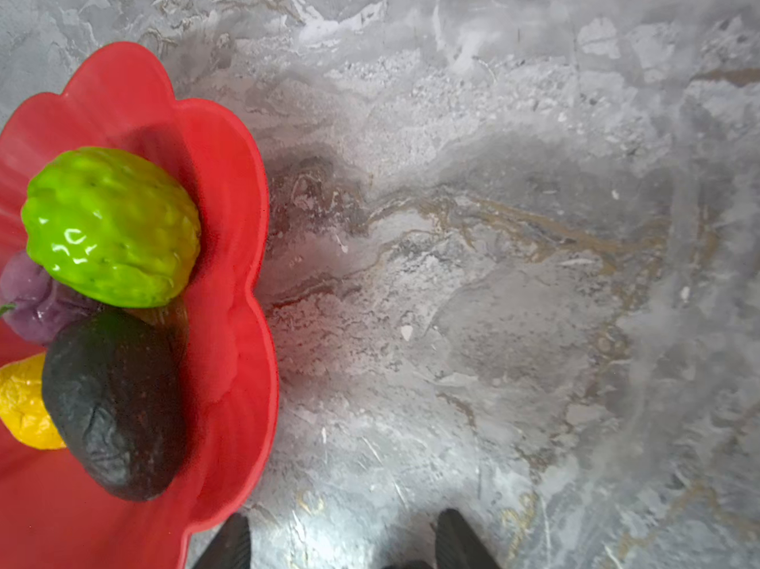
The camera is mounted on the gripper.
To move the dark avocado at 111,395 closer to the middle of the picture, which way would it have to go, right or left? right
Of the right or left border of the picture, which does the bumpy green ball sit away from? right
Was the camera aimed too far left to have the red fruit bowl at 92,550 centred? no
